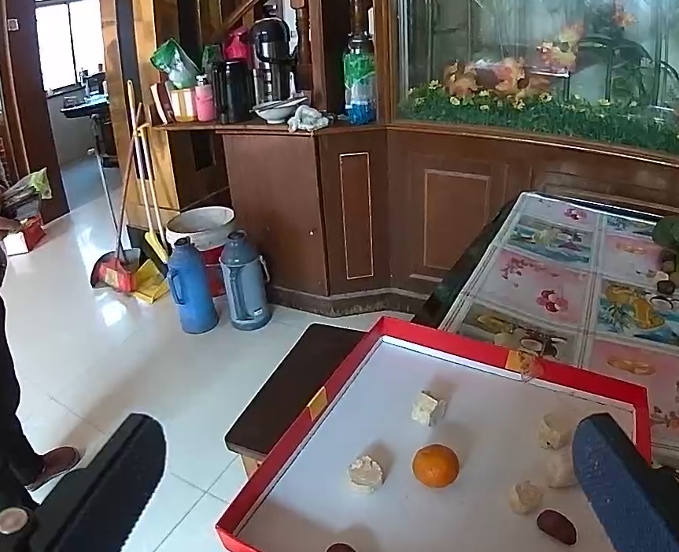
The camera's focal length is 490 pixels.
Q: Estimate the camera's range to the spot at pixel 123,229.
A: 7.4 ft
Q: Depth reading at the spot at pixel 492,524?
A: 0.9 ft
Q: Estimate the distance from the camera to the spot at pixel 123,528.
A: 0.3 ft
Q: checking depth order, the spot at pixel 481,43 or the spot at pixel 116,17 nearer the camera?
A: the spot at pixel 481,43
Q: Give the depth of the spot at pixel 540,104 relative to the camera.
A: 4.3 ft
